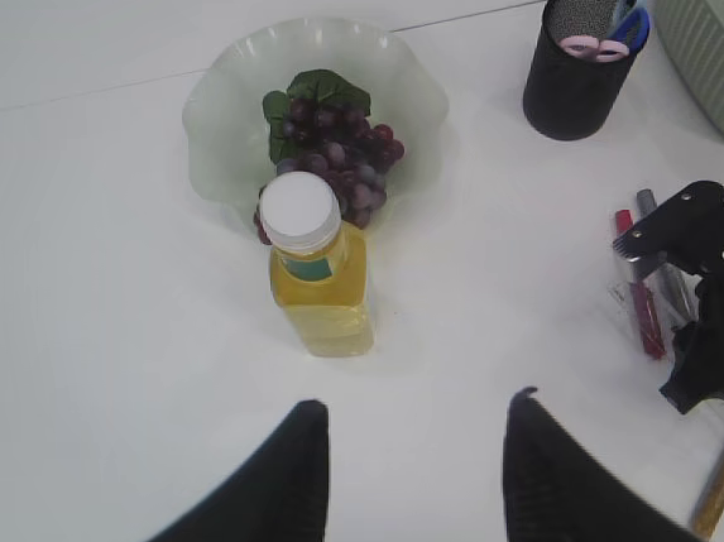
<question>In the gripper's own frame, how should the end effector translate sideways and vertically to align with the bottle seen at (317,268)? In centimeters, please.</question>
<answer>left: 5 cm, then down: 5 cm</answer>
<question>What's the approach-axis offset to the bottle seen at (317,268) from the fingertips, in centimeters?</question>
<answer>roughly 23 cm</answer>
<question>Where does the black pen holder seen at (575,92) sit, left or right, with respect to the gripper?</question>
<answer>right</answer>
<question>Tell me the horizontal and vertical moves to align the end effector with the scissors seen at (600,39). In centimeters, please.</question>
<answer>right: 15 cm, then up: 7 cm</answer>
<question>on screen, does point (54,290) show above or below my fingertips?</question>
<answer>above</answer>
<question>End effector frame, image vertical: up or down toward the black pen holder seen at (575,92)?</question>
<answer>up</answer>
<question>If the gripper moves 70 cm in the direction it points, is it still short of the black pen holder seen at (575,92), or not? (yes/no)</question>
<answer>no</answer>
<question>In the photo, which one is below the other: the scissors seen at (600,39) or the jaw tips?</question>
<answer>the jaw tips</answer>
